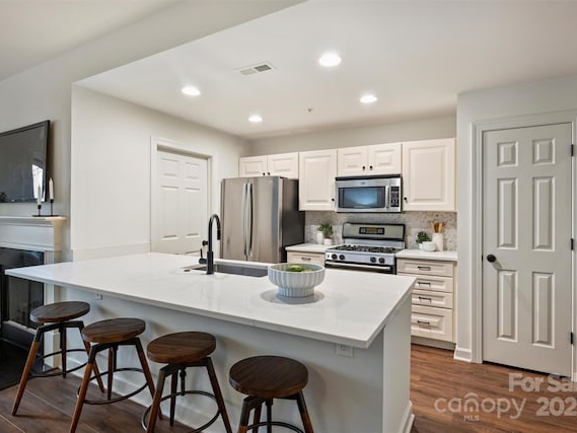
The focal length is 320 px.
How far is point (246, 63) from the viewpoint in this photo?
236cm

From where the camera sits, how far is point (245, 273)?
2.48 metres

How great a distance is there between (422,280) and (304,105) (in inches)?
83.1

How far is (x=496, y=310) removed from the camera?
2.78m

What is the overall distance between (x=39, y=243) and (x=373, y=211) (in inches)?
128

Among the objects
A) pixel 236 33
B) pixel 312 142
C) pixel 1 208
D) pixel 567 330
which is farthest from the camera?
pixel 312 142

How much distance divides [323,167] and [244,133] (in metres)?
1.32

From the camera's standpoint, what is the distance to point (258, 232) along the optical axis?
3.94 meters

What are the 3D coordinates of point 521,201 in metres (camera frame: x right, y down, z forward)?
(1.93, -0.13, 2.68)

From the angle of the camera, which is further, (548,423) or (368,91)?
(368,91)

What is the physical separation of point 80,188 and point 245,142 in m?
2.56

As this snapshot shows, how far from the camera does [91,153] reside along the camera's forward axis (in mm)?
2835

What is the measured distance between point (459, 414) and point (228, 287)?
67.9 inches

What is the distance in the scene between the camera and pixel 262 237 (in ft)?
12.8

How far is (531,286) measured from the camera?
2.65 m

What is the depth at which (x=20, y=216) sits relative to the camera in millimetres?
3106

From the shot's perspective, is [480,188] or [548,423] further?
[480,188]

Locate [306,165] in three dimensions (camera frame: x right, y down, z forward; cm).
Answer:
(23, -64, 412)

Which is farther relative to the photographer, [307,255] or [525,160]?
[307,255]

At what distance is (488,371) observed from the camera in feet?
8.79

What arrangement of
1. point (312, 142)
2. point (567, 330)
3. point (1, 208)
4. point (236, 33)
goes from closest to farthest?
point (236, 33) < point (567, 330) < point (1, 208) < point (312, 142)

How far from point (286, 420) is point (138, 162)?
8.85ft

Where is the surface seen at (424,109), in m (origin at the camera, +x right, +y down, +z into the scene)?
(1.42, -1.13, 3.40)
